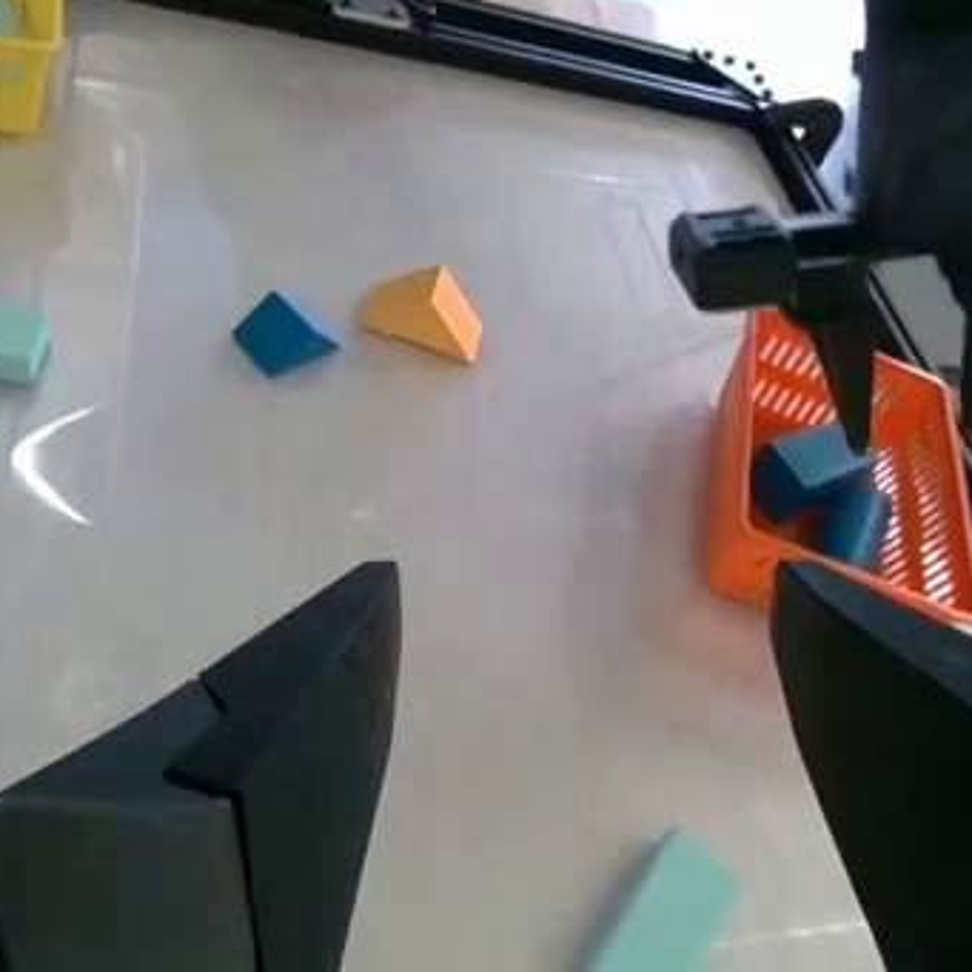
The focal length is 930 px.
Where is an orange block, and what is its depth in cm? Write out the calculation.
Pixel: (417, 306)
Endpoints: (375, 288), (480, 324)
Apparent size = √((480 - 375)² + (324 - 288)²) = 111 px
Real size ≈ 5.3 cm
Depth = focal length · real size / apparent size = 930 · 5.3 / 111 = 44.4 cm
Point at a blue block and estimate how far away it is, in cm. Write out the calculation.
Pixel: (283, 334)
Endpoints: (257, 366), (310, 313)
Apparent size = √((310 - 257)² + (366 - 313)²) = 75 px
Real size ≈ 3.2 cm
Depth = focal length · real size / apparent size = 930 · 3.2 / 75 = 39.7 cm
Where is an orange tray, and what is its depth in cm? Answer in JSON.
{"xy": [776, 400], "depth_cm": 48.7}
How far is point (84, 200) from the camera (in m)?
0.436
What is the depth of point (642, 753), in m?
0.348
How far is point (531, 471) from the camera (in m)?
0.419
